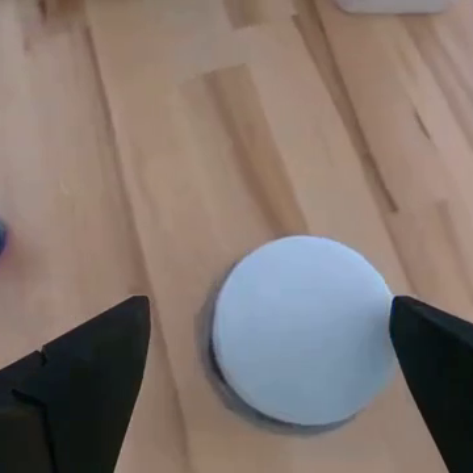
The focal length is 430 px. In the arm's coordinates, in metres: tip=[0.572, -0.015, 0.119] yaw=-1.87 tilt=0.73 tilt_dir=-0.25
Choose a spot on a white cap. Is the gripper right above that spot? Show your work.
White cap: pixel (302, 327)
Where the gripper would land: (274, 315)
Offset right in the image ≈ 0.007 m
Offset up in the image ≈ -0.003 m
Image right, in the arm's axes = (cos(yaw), sin(yaw)) = (cos(-1.87), sin(-1.87)) = (-0.295, -0.956)
Image up, in the arm's axes = (-sin(yaw), cos(yaw)) = (0.956, -0.295)
Move = offset right × image right + offset up × image up = 0.007 × (-0.295, -0.956) + (-0.003) × (0.956, -0.295) = (-0.005, -0.006) m
Goal = tip + move = (0.572, -0.015) + (-0.005, -0.006) = (0.567, -0.021) m
Length of the move = √((-0.005)² + (-0.006)²) = 0.008 m
Lined up (within 0.02 m)? 0.008 < 0.02, so yes
